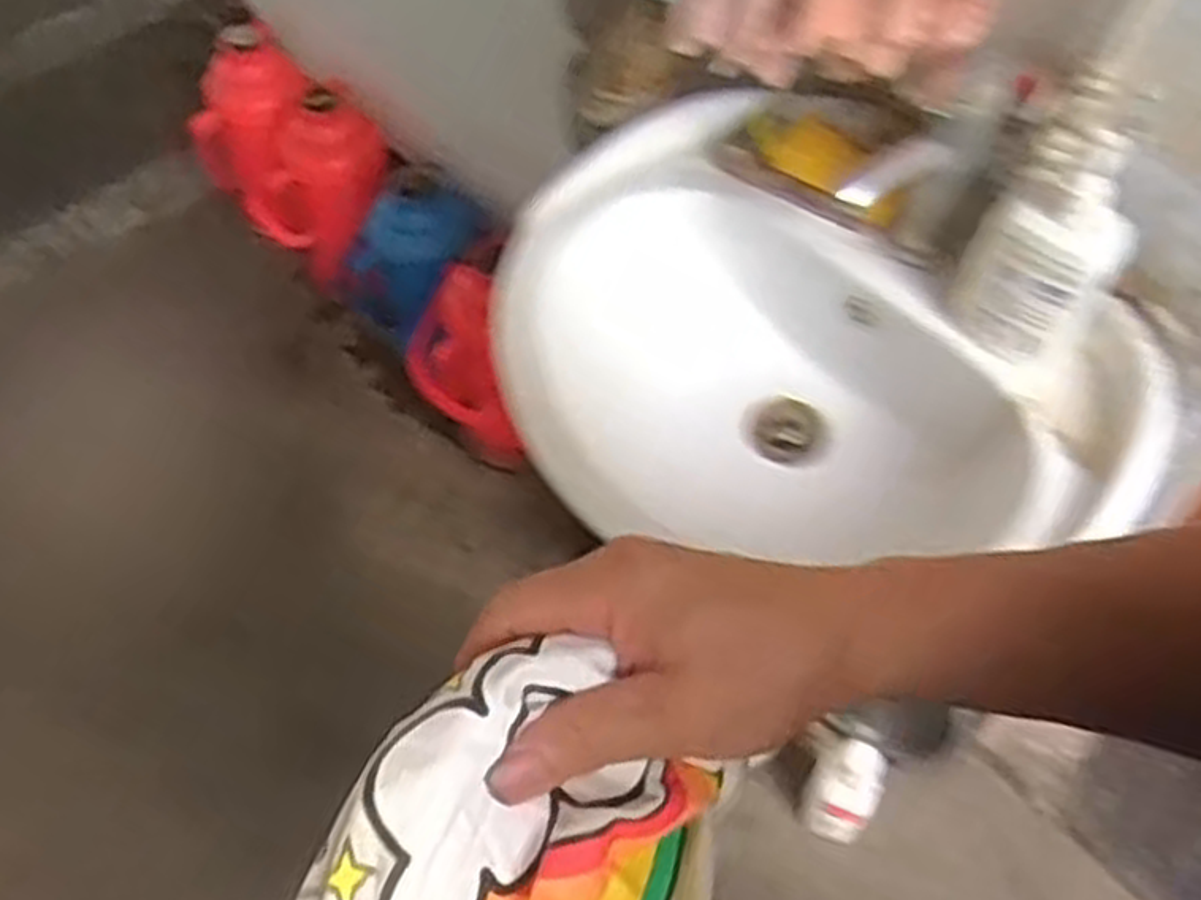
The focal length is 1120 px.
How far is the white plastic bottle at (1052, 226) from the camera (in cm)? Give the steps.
Edges: (1122, 131), (984, 350)
Real span ≈ 18.6 cm
Apparent span = √((1122 − 984)² + (350 − 131)²) = 259 px
Distance from the camera = focal length × real span ÷ apparent span = 1120 × 18.6 ÷ 259 = 80.4 cm
